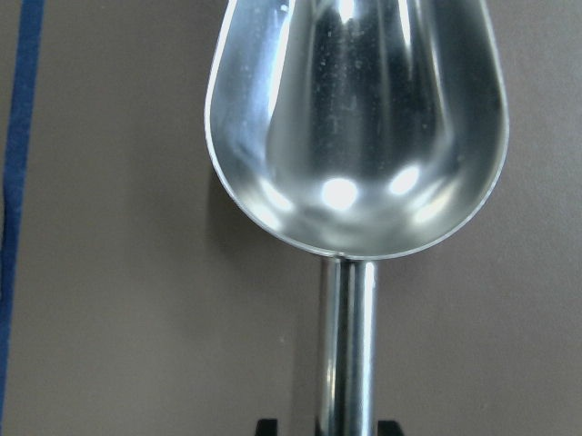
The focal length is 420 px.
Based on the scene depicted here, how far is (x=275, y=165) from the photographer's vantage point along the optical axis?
153 millimetres

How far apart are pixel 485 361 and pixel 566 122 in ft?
0.354

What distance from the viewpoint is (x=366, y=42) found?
0.168 m

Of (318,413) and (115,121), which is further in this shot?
(115,121)

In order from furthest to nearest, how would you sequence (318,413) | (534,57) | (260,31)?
(534,57), (260,31), (318,413)

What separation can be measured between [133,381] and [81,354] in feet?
0.082

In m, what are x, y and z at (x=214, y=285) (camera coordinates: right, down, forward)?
(-0.033, 0.030, 0.180)

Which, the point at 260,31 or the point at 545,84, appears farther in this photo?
the point at 545,84

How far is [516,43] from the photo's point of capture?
0.580ft

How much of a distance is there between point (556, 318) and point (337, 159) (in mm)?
118

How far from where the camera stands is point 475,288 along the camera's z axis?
7.07 inches

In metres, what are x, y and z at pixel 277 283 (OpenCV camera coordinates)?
(-0.006, 0.029, 0.180)

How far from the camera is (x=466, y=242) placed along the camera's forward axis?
0.179 m

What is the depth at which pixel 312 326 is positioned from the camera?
0.180 meters

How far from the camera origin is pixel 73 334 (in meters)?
0.181

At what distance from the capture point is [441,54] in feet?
0.519

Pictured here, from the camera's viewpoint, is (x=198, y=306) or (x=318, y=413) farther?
(x=198, y=306)

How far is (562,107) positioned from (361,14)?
94 millimetres

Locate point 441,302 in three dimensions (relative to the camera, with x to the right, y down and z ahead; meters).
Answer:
(0.064, 0.037, 0.180)

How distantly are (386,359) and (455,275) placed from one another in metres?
0.046

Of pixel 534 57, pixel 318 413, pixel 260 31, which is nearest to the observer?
pixel 318 413

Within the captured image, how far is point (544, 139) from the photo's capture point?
0.583 feet

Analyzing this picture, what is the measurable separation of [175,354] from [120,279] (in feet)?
0.131
